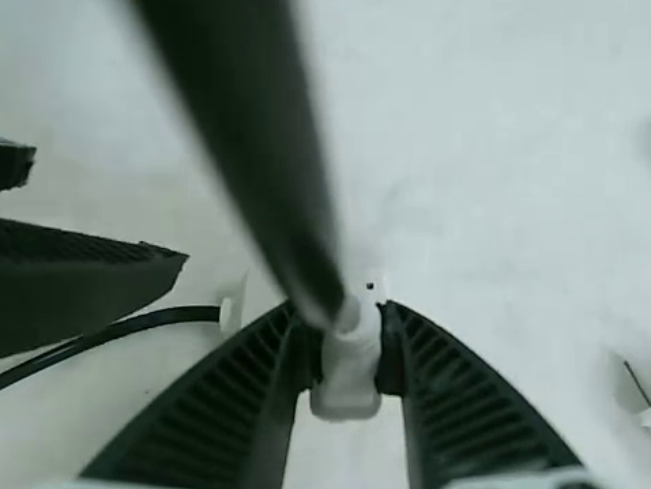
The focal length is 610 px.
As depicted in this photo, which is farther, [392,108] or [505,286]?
[392,108]

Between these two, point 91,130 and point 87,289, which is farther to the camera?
point 91,130

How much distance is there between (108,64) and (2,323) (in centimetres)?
16.2

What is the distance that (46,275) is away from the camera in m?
0.12

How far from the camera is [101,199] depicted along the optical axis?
0.743 feet

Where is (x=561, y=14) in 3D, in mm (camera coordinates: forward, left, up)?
(231, -92, 90)

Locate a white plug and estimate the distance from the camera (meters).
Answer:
(342, 363), 0.126 meters

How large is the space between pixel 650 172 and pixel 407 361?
0.15m

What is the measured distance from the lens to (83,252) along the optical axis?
0.13m

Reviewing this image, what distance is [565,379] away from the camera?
0.19 m

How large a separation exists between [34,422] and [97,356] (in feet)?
0.09

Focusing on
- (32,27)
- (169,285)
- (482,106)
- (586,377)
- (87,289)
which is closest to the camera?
(87,289)

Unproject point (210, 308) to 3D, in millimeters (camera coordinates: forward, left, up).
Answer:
(208, 38, -21)

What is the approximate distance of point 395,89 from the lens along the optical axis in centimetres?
22.8

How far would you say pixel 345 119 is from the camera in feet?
0.74

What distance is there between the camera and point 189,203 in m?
0.22

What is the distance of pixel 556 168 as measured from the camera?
21.1 cm

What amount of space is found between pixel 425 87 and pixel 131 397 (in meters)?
0.15
